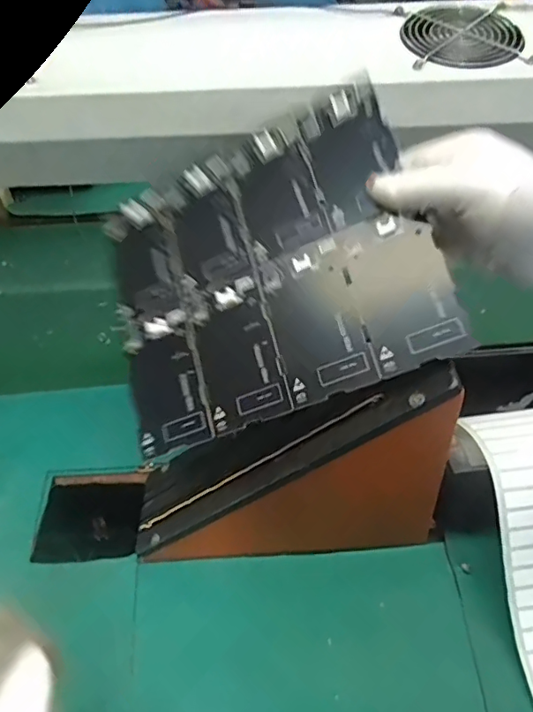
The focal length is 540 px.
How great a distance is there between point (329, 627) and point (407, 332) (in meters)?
0.221

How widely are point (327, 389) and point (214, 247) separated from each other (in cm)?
13.2

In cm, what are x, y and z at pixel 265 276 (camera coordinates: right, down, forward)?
(-0.1, -5.3, 36.4)

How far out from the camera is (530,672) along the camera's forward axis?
13.63 inches

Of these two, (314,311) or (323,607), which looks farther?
(323,607)

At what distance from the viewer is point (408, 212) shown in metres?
0.329

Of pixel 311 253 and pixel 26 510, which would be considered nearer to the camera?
pixel 311 253

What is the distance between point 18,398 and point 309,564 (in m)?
0.343

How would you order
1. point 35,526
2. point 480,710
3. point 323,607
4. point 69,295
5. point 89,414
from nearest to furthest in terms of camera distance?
1. point 480,710
2. point 323,607
3. point 35,526
4. point 89,414
5. point 69,295

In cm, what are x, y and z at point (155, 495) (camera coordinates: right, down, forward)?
(-9.3, 11.6, 45.0)

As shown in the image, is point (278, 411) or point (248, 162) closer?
point (278, 411)

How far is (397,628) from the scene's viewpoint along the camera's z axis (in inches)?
14.89

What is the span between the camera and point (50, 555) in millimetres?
694

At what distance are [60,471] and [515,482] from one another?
0.388 meters

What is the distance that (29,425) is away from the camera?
1.769 ft

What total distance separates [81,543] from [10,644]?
50.9 cm

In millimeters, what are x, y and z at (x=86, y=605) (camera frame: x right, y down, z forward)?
(-135, 187, 403)

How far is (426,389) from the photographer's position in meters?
0.317

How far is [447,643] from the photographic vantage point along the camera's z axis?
1.210ft

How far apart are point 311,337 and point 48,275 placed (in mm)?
533

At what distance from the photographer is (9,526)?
1.509ft

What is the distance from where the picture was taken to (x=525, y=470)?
366mm

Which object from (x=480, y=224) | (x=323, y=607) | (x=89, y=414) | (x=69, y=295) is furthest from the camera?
(x=69, y=295)
